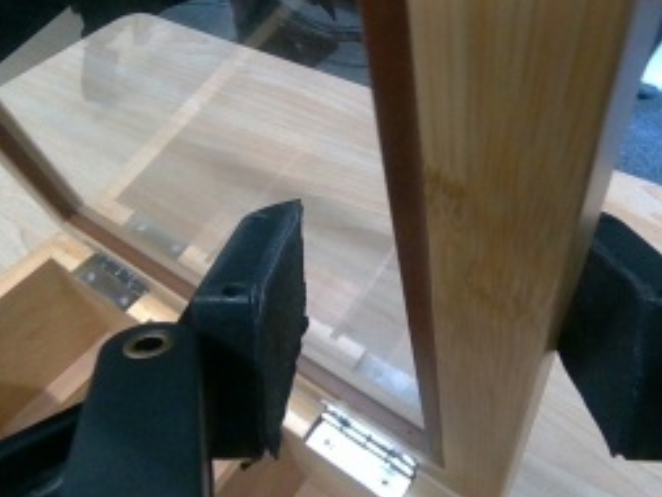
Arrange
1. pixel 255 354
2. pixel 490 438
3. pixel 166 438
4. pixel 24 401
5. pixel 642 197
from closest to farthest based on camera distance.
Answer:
pixel 166 438, pixel 255 354, pixel 490 438, pixel 24 401, pixel 642 197

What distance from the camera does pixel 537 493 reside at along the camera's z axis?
246 mm

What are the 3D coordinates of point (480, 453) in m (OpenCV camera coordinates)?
(0.036, 0.049, 0.135)

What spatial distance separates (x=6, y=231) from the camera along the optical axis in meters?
0.392

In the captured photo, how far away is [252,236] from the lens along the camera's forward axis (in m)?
0.094

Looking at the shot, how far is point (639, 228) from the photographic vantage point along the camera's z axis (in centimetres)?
33.0

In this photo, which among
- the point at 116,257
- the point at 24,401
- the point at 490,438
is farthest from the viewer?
the point at 24,401

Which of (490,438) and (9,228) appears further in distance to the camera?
(9,228)

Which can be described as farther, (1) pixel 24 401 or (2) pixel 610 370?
(1) pixel 24 401

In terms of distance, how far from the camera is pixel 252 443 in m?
0.081

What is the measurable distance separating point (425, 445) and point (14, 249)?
0.312 meters

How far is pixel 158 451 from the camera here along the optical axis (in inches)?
2.20

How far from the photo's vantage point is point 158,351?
70 millimetres

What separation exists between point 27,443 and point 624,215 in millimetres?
348

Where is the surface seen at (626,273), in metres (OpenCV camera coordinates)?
(0.041, 0.003, 0.077)

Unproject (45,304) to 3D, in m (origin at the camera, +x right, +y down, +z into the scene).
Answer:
(-0.133, 0.026, 0.276)

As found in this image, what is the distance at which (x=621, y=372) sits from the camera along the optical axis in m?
0.077

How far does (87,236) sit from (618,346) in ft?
0.796

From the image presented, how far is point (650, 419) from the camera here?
0.250 feet

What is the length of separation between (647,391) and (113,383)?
2.66 inches

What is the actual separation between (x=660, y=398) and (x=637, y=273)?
1.7 cm

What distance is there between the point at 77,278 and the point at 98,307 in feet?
0.081

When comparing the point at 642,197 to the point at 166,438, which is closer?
the point at 166,438
